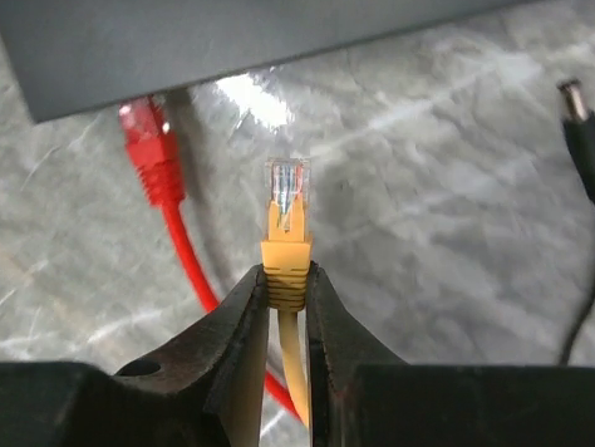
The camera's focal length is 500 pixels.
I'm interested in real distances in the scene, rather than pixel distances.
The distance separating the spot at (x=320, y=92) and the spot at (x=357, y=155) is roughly 2.2 centimeters.
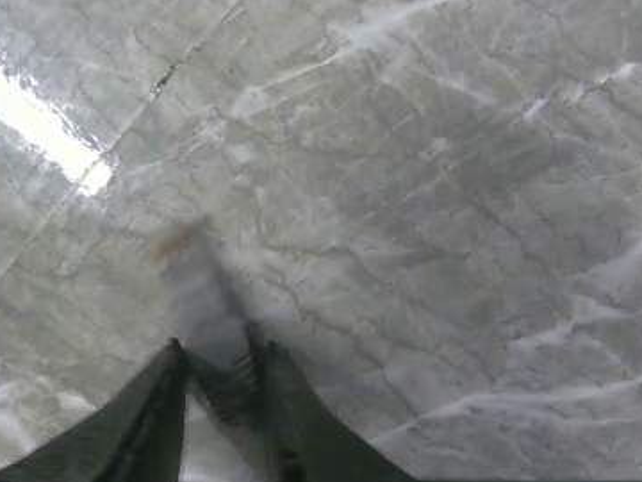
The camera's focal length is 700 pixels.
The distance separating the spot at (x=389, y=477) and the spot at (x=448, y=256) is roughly 6.8 centimeters.
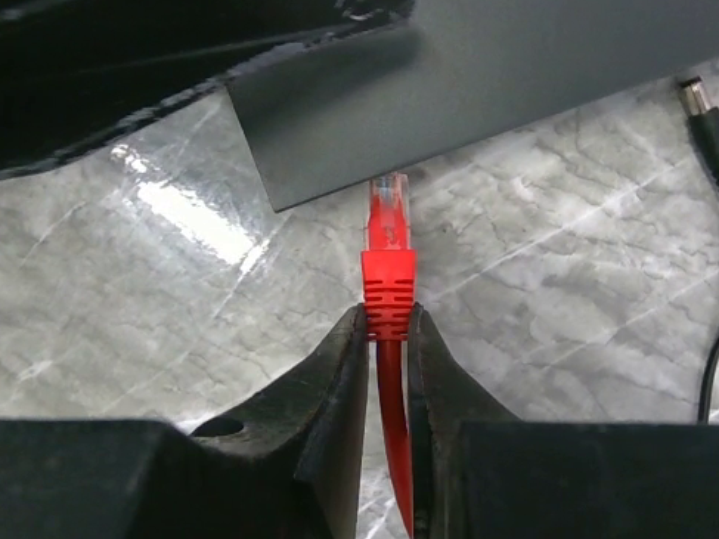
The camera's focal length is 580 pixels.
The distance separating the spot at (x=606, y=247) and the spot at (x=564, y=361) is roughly 3.6 centimeters.
